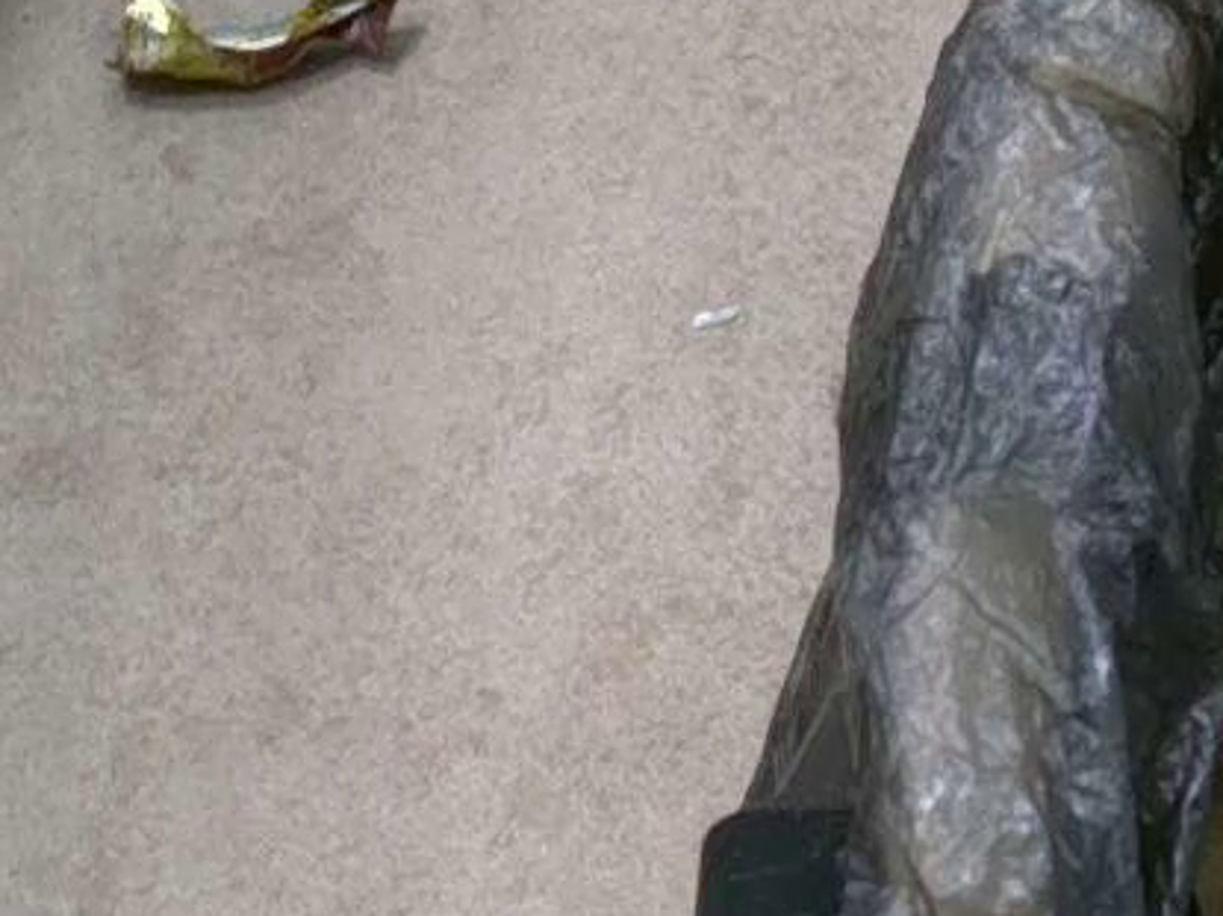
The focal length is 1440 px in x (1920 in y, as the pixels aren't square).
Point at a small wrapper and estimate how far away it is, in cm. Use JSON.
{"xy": [169, 51], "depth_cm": 88.1}
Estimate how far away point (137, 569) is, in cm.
69.2
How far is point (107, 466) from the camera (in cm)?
73.2
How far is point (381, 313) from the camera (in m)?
0.778
